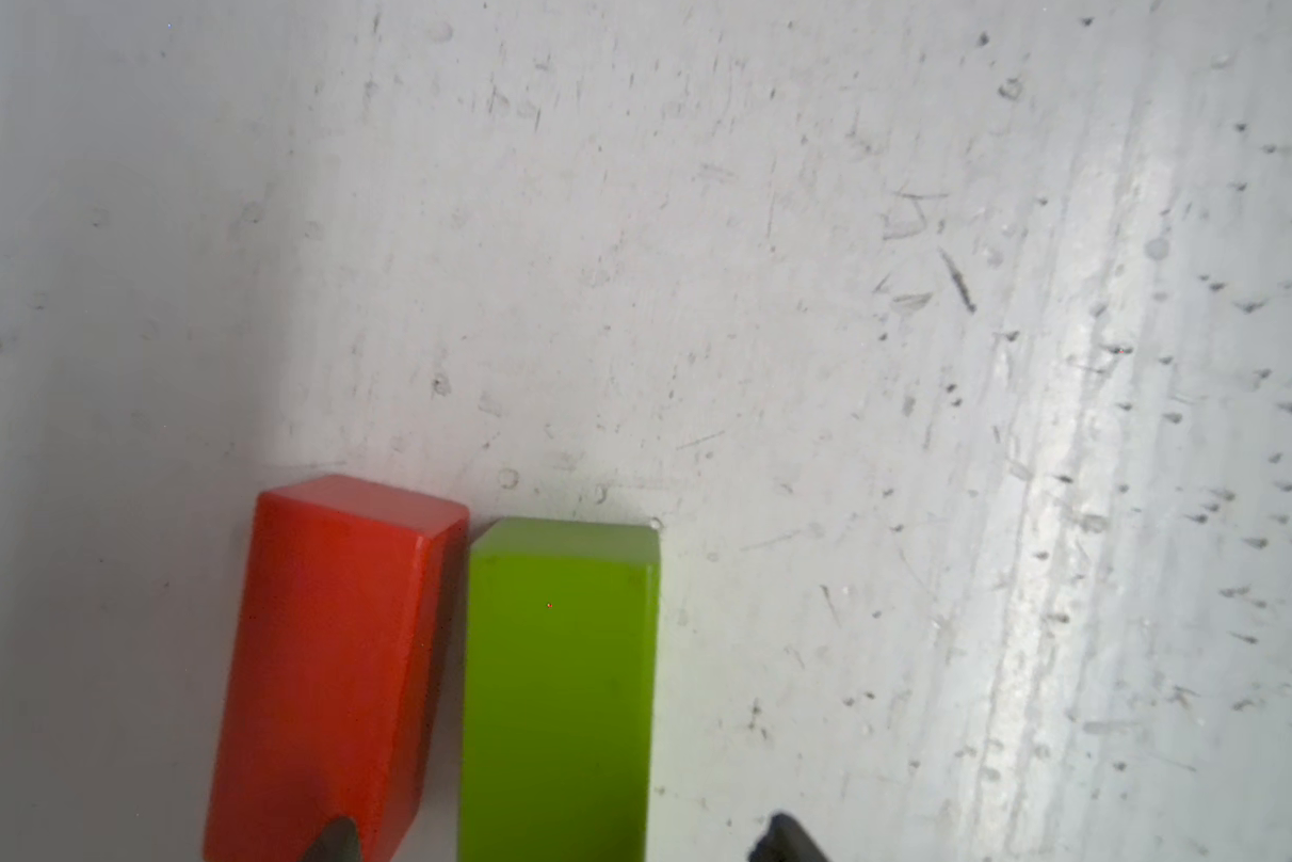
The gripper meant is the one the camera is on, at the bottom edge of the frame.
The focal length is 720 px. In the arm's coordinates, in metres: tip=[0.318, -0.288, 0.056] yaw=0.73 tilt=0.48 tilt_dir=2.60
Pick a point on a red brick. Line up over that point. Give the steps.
Red brick: at (328, 675)
Spot straight below the gripper: (571, 790)
Offset right in the image ≈ -0.039 m
Offset up in the image ≈ 0.015 m
Image right, in the arm's axes = (cos(yaw), sin(yaw)) = (cos(0.73), sin(0.73)) = (0.745, 0.667)
Image up, in the arm's axes = (-sin(yaw), cos(yaw)) = (-0.667, 0.745)
Move = offset right × image right + offset up × image up = -0.039 × (0.745, 0.667) + 0.015 × (-0.667, 0.745) = (-0.039, -0.015) m
New position = tip + move = (0.318, -0.288) + (-0.039, -0.015) = (0.279, -0.303) m
Length of the move = √((-0.039)² + (-0.015)²) = 0.042 m
Lined up before moving (within 0.02 m)? 0.042 ≥ 0.02, so no
